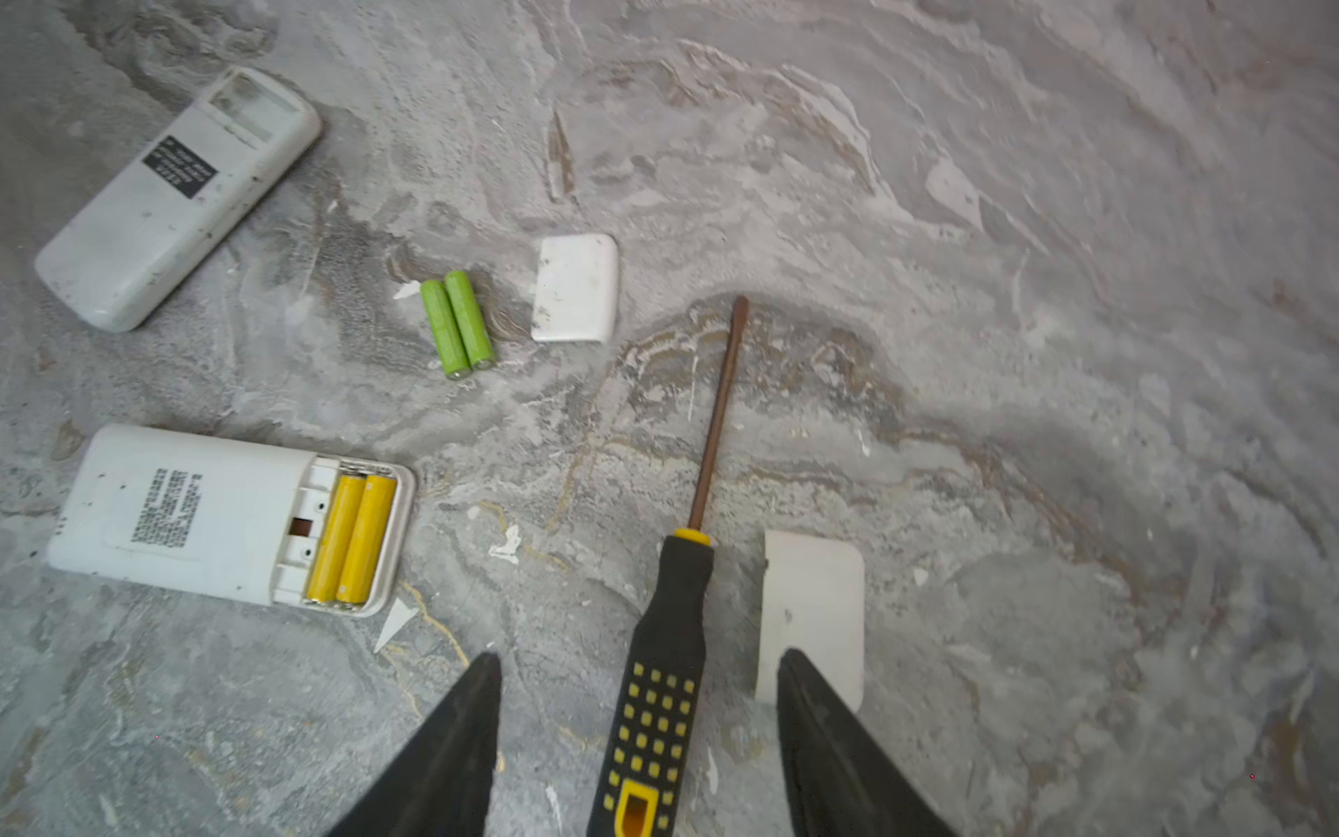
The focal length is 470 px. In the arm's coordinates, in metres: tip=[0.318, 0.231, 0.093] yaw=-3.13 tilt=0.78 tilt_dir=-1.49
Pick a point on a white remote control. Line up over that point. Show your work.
White remote control: pixel (127, 248)
Spot straight below the gripper: (644, 636)
Offset right in the picture ≈ -0.227 m
Offset up in the picture ≈ 0.149 m
Picture right, in the arm's axes = (cos(yaw), sin(yaw)) = (cos(-3.13), sin(-3.13)) = (-1.000, -0.012)
Picture up, in the arm's axes = (-sin(yaw), cos(yaw)) = (0.012, -1.000)
Move = offset right · picture right + offset up · picture up = -0.227 · (-1.000, -0.012) + 0.149 · (0.012, -1.000) = (0.229, -0.146) m
New position = tip + move = (0.318, 0.231) + (0.229, -0.146) = (0.547, 0.085) m
Length of the move = √(0.229² + (-0.146)²) = 0.272 m
Lined up already (within 0.02 m)? 0.272 ≥ 0.02, so no
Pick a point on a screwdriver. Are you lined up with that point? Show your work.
Screwdriver: pixel (634, 806)
Spot straight below the gripper: (644, 636)
Offset right in the picture ≈ -0.003 m
Offset up in the picture ≈ -0.041 m
Picture right, in the arm's axes = (cos(yaw), sin(yaw)) = (cos(-3.13), sin(-3.13)) = (-1.000, -0.012)
Picture up, in the arm's axes = (-sin(yaw), cos(yaw)) = (0.012, -1.000)
Move = offset right · picture right + offset up · picture up = -0.003 · (-1.000, -0.012) + (-0.041) · (0.012, -1.000) = (0.003, 0.041) m
New position = tip + move = (0.318, 0.231) + (0.003, 0.041) = (0.321, 0.272) m
Length of the move = √(0.003² + 0.041²) = 0.041 m
Lined up (within 0.02 m)? 0.041 ≥ 0.02, so no
